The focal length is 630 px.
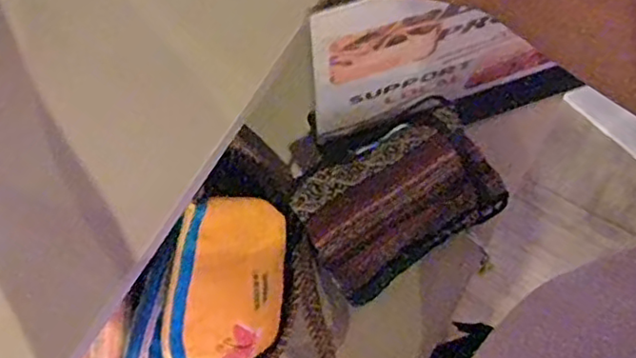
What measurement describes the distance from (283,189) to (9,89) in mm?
246

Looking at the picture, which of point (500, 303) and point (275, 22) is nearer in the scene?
point (275, 22)

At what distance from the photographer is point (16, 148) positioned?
429 mm

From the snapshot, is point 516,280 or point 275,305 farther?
point 516,280

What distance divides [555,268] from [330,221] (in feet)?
4.13

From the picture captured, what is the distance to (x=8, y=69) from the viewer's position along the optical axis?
1.442 ft

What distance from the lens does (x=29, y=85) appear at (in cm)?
43.8

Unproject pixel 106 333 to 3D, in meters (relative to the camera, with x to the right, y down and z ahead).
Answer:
(-0.158, 0.115, 0.470)

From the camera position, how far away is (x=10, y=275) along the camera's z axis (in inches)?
15.80

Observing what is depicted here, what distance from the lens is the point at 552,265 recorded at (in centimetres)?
159.6

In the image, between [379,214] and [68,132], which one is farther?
[379,214]

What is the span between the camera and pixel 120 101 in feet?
1.46

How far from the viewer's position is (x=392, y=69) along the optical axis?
1.699 feet

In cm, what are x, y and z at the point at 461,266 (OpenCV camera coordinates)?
(35.5, 21.6, 155.9)

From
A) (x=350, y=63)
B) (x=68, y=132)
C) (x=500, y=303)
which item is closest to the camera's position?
(x=68, y=132)

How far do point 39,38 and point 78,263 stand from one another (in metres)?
0.16

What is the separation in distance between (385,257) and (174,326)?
0.575 ft

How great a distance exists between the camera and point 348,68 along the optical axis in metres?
0.49

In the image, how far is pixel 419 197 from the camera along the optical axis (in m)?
0.52

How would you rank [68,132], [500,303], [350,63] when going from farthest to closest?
1. [500,303]
2. [350,63]
3. [68,132]

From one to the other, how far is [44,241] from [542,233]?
1.42 meters

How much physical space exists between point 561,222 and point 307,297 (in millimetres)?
1234

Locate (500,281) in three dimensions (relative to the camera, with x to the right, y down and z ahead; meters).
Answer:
(0.455, 0.256, 1.572)
